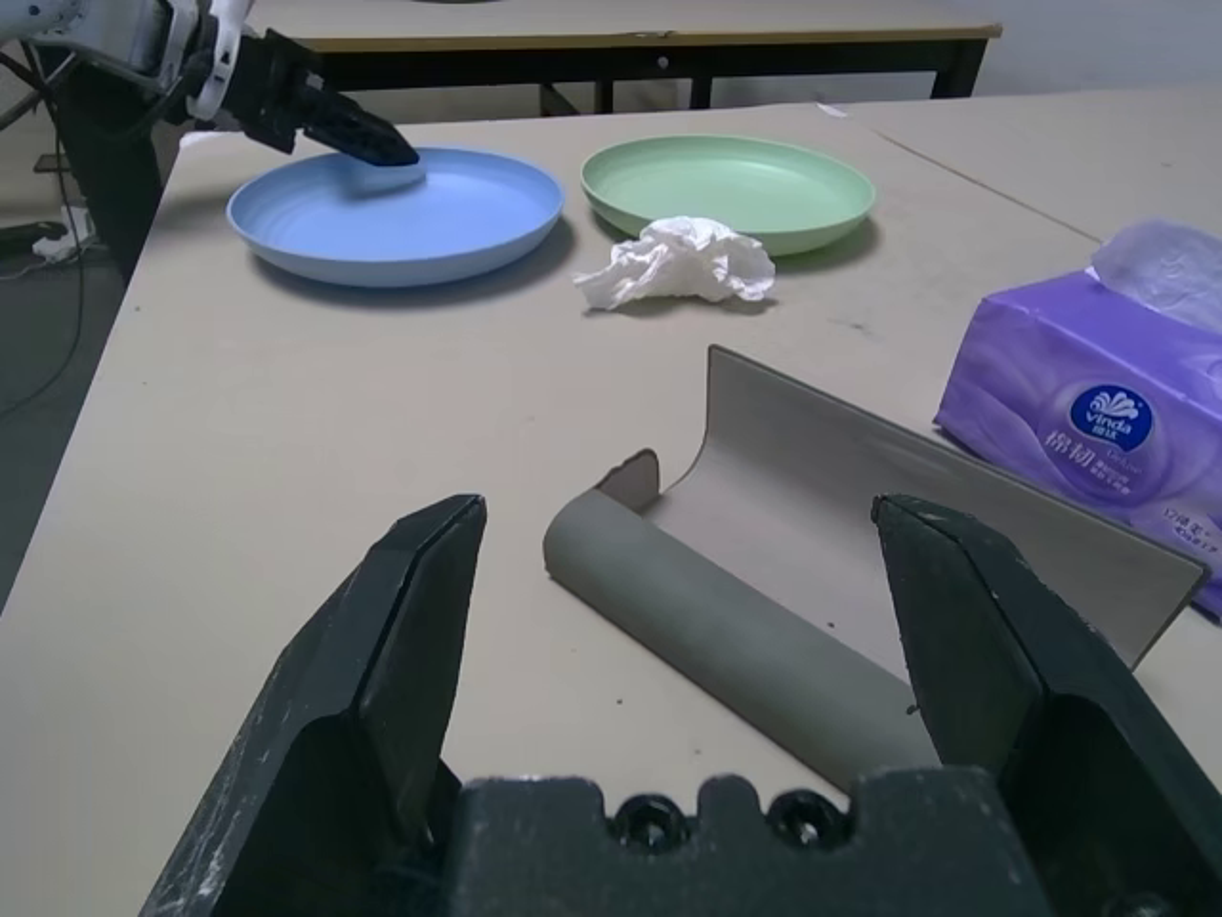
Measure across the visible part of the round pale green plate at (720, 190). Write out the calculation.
True size ≈ 18.8 cm
Edge pixels: (582, 172), (868, 211)
Apparent size = sqrt((868 - 582)^2 + (211 - 172)^2) = 289 px
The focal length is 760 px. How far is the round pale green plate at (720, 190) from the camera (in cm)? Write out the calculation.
Depth = focal length * true size / apparent size = 760 * 18.8 / 289 = 49.4 cm
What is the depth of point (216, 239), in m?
0.442
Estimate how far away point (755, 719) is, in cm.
20.1
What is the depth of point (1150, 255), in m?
0.274
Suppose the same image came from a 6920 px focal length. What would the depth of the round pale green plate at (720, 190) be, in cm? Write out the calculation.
Depth = focal length * true size / apparent size = 6920 * 18.8 / 289 = 450.2 cm
